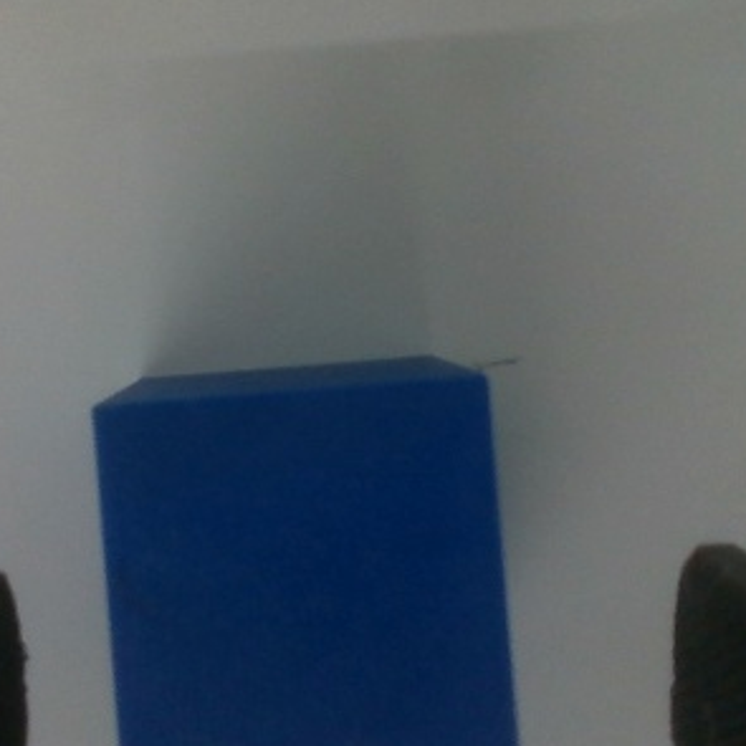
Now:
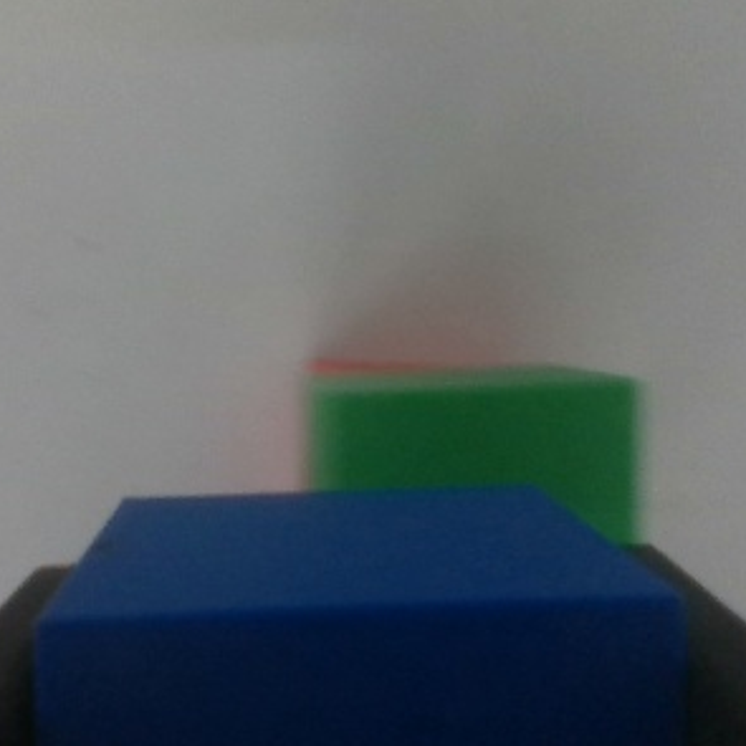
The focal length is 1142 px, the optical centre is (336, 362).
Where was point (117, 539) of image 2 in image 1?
moved
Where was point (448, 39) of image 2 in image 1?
out of view
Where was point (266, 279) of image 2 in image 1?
out of view
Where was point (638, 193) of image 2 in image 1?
out of view
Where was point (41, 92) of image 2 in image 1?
out of view
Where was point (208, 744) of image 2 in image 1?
moved
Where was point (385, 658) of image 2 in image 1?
moved
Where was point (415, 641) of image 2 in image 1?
moved
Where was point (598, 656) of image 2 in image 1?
on the gripper
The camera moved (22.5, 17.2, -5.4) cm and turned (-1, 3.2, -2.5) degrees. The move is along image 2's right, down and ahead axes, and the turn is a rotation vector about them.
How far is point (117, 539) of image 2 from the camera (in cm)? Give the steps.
Match in image 1: it moved, so can't triangulate
Estimated depth ≈ 13.4 cm
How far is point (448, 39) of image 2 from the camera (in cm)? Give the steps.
Match in image 1: out of view, so can't triangulate
Estimated depth ≈ 27.3 cm
